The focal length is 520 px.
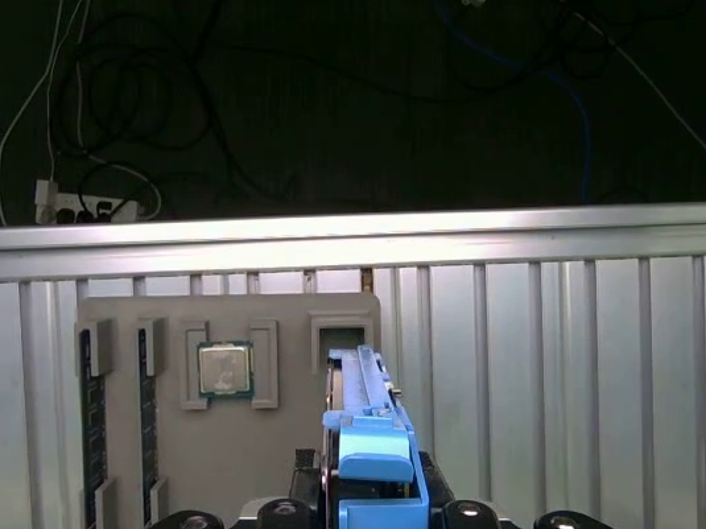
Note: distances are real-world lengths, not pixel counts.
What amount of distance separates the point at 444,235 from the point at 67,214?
106.4cm

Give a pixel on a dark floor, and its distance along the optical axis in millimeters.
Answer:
(313, 28), 1203 millimeters

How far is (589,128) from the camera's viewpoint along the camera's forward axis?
4.067 feet

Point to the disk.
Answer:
[371,455]

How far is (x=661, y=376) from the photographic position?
38.1 centimetres

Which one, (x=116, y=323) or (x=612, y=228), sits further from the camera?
(x=612, y=228)

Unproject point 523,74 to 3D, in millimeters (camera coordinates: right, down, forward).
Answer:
(397, -443, 1228)

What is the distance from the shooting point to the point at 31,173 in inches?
46.37

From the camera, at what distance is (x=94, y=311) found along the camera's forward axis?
0.349m

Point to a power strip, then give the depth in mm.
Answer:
(89, 201), 1182 mm

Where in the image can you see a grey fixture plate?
(287,455)

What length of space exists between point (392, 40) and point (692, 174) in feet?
2.560

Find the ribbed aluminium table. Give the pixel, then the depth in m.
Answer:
(576, 385), 0.378 m

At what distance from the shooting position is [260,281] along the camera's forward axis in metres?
0.364

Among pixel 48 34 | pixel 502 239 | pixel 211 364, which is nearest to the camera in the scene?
pixel 211 364

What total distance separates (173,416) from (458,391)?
0.200 m

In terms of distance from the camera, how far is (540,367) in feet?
1.236

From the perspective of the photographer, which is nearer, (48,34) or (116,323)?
(116,323)

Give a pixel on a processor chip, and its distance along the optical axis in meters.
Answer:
(226, 371), 0.344 meters

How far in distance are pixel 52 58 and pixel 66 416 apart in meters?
1.123

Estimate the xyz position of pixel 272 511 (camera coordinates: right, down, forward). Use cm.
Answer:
(-1.7, 5.2, 10.7)

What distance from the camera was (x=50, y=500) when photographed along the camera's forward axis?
0.359 m

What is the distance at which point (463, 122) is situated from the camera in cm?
122.5
